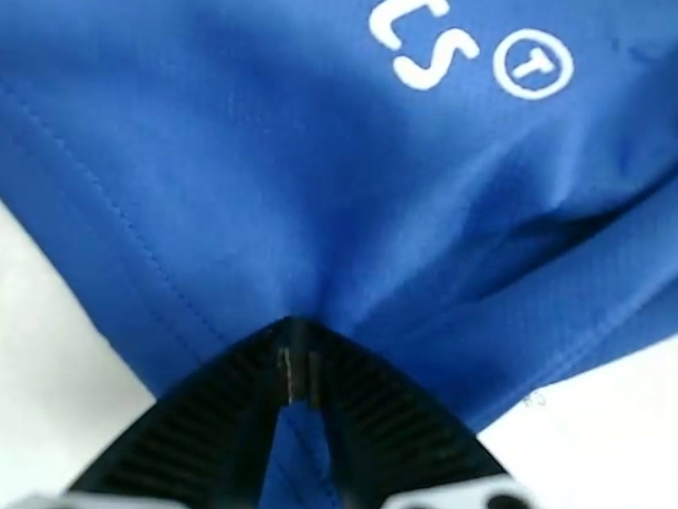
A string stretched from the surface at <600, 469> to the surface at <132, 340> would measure 0.114 m.
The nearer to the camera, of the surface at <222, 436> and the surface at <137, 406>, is the surface at <222, 436>.
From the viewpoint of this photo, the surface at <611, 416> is 0.128 m away.
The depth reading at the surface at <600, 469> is 0.131 m.
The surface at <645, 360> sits 0.125 m from the camera.
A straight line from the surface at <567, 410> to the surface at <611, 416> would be 0.010 m long.
